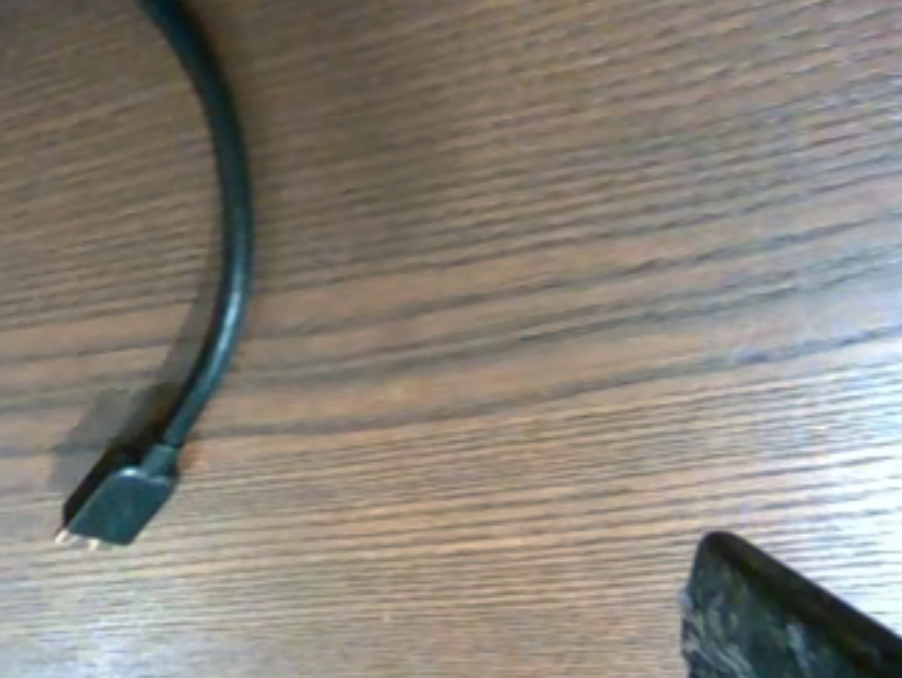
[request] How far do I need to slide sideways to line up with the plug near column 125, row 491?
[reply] The lateral shift required before the jaws line up with the plug near column 125, row 491 is 4.2 cm to the left.
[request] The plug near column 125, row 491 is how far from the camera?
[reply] The plug near column 125, row 491 is at a depth of 17.9 cm.
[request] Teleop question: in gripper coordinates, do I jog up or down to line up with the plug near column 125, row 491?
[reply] In gripper coordinates, the vertical direction toward the plug near column 125, row 491 is down.
